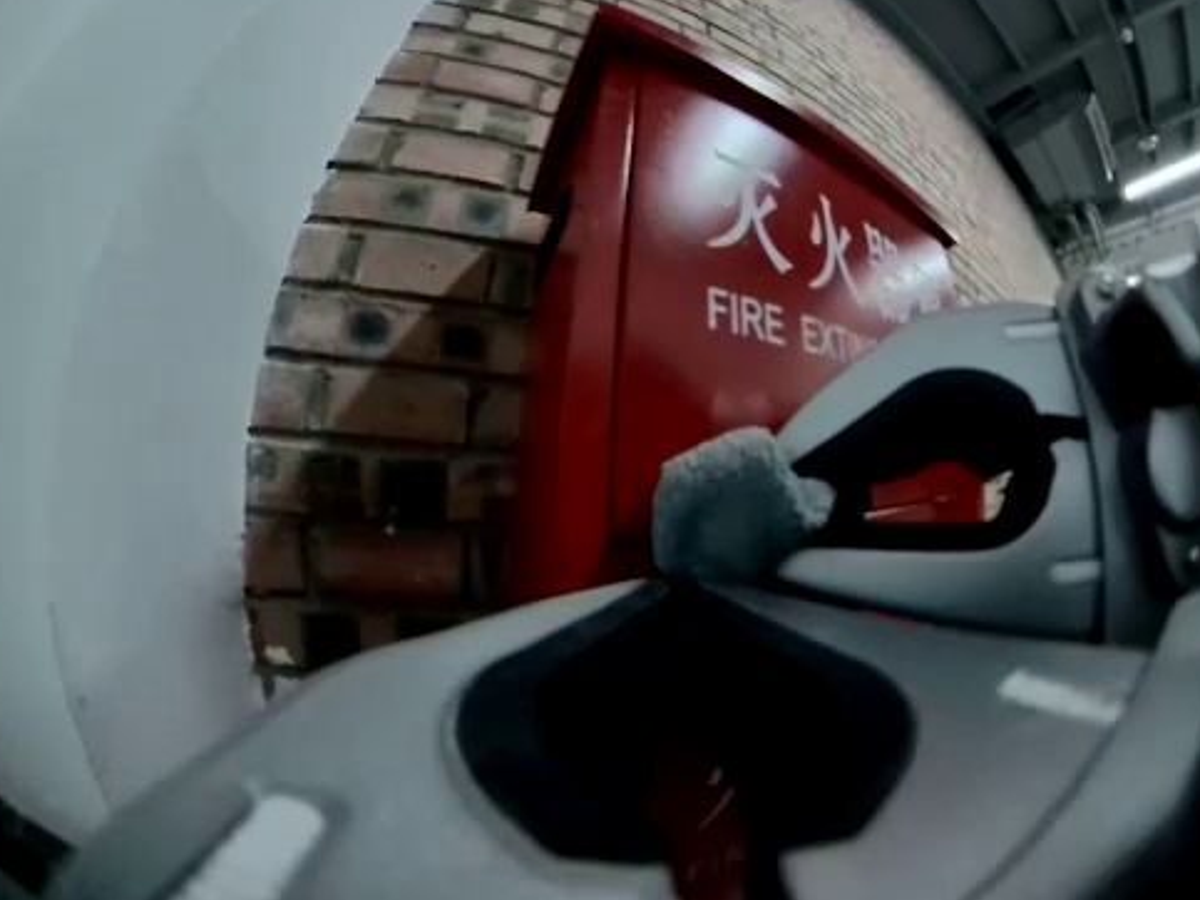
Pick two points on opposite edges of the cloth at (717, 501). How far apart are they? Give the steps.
Real size ≈ 4.1 cm
Edges: (673, 457), (779, 563)
Apparent size = √((779 - 673)² + (563 - 457)²) = 150 px
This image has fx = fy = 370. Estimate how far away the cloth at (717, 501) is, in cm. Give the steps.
Distance = focal length × real size / apparent size = 370 × 4.1 / 150 = 10.1 cm
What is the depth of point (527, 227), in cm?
32.0
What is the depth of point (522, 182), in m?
0.324
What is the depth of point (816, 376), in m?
0.162
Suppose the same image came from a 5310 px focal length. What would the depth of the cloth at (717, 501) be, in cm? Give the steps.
Distance = focal length × real size / apparent size = 5310 × 4.1 / 150 = 145.1 cm
